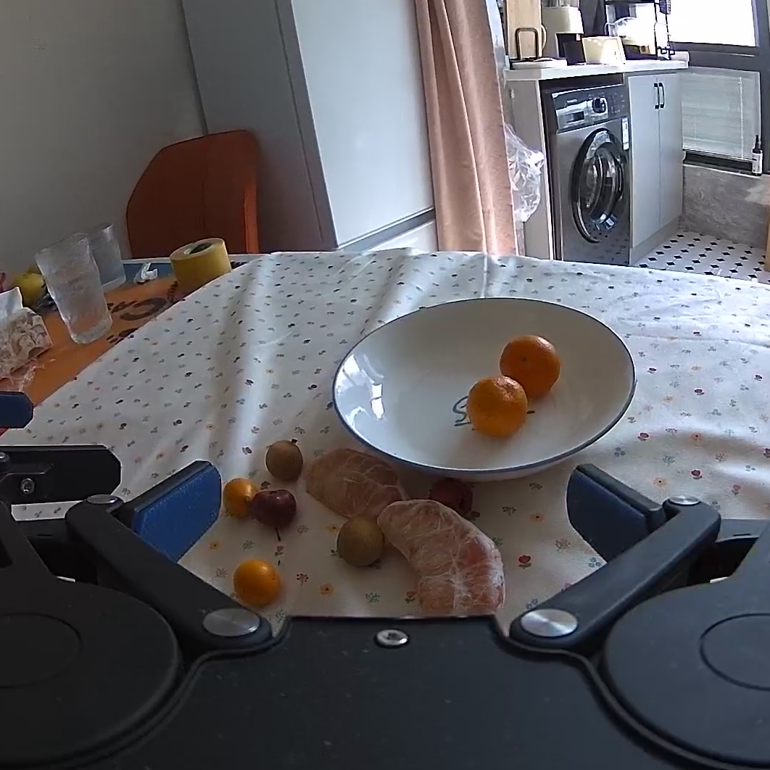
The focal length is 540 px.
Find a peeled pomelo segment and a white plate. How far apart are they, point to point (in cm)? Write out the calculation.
Peeled pomelo segment: pixel (457, 566), depth: about 24.8 cm
White plate: pixel (405, 379), depth: about 41.7 cm
Offset in the image plane: about 8.3 cm
Depth offset = 41.7 - 24.8 = 16.9 cm
Straight-line distance = sqrt(offset in the image plane^2 + depth offset^2) = sqrt(8.3^2 + 16.9^2) = 18.8 cm
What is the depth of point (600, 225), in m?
1.97
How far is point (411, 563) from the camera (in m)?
0.26
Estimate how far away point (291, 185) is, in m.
1.24
